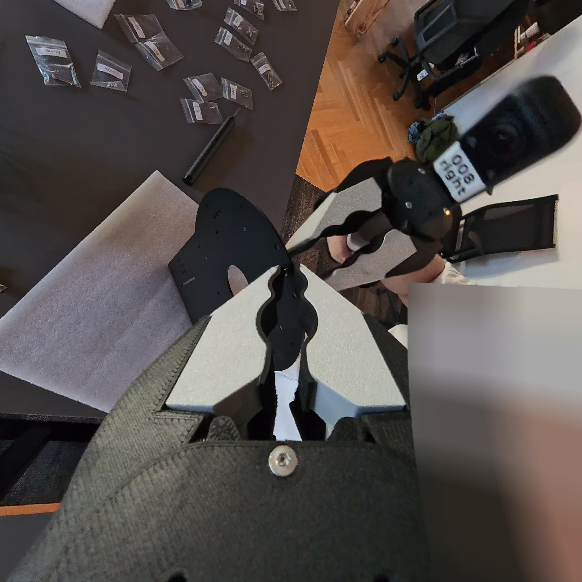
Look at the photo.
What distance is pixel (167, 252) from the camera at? About 371mm.
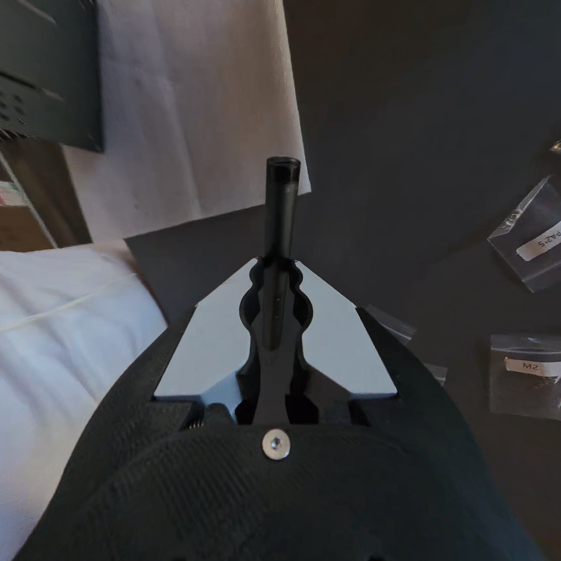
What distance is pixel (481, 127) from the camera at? About 143mm.
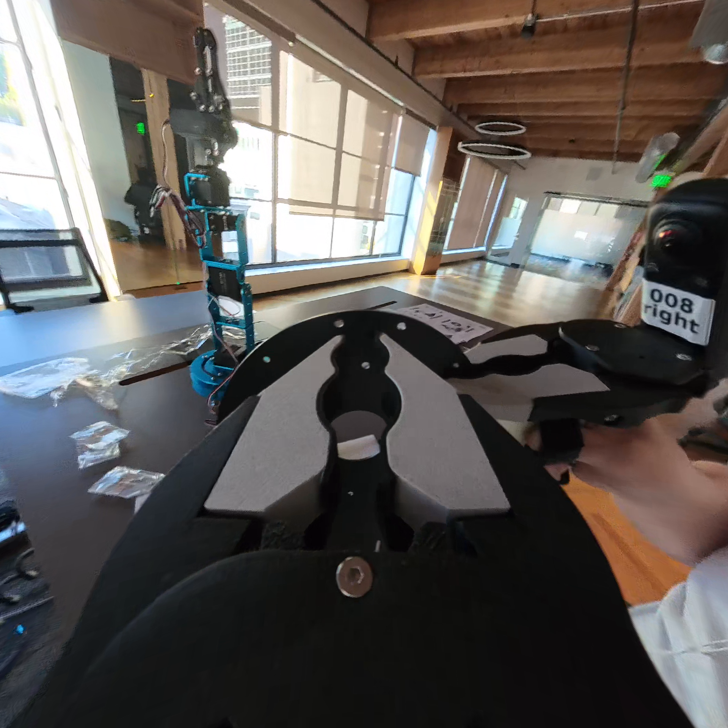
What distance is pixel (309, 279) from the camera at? About 4797mm.
